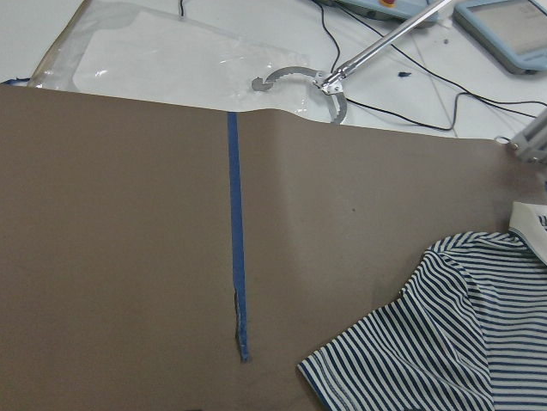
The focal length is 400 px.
Give me the range from the camera to the collar at 533,229. Approx. 12.6 inches.
Guess how far the surface at 185,75 is from the lens. Approx. 19.3 inches.
Tell me the distance from the viewpoint to the sleeve at 404,343. Approx. 10.0 inches.
Straight-line distance, the collar at 533,229 to the sleeve at 404,343? Approx. 6.3 inches.
